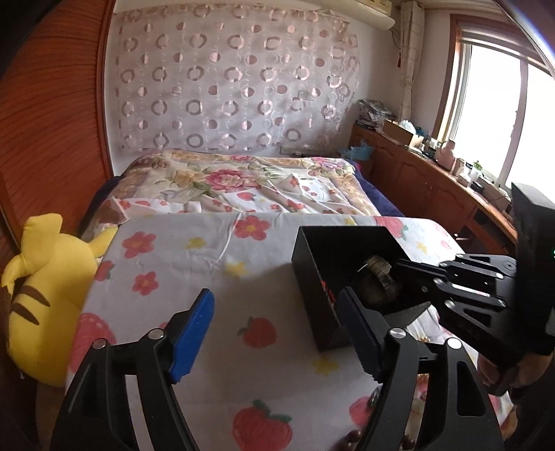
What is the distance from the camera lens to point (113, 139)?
1426mm

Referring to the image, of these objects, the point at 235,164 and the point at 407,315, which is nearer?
the point at 407,315

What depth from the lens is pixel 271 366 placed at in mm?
170

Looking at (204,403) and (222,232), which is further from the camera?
(222,232)

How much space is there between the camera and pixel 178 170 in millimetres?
971

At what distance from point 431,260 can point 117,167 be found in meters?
2.386

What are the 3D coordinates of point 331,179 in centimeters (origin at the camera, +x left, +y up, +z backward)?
(-30.6, 31.9, -115.9)

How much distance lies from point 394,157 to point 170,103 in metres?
1.990

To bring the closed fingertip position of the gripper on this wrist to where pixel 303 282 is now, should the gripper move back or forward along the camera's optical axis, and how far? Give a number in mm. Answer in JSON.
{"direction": "forward", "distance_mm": 97}

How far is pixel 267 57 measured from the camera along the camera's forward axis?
1.365 meters

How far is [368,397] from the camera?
147mm

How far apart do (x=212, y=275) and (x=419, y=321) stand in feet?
0.887

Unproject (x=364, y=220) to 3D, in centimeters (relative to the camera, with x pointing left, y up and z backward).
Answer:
(-16.1, 2.8, -37.4)

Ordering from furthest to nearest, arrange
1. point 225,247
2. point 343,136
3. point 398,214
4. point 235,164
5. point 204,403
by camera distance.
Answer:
point 343,136 > point 235,164 > point 398,214 > point 225,247 > point 204,403

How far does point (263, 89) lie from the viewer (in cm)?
156.7

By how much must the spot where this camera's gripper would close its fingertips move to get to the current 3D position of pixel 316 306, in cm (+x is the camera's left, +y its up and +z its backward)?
(-3.7, -3.1, -6.0)

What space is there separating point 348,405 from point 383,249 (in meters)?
0.200

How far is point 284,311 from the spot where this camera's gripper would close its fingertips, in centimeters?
9.9

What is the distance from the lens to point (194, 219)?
0.315 m

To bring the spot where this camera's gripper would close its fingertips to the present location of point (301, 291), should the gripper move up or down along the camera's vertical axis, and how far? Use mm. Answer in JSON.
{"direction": "down", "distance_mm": 28}

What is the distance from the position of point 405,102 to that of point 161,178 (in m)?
2.154

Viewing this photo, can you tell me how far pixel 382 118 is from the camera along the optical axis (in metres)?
1.683

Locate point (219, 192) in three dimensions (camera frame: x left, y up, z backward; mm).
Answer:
(250, 188, -884)

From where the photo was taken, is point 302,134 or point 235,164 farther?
point 302,134

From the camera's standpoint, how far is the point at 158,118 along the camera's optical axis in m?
1.475

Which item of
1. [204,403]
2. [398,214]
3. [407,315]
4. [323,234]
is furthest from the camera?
[398,214]

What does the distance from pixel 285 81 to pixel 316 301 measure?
1.984m
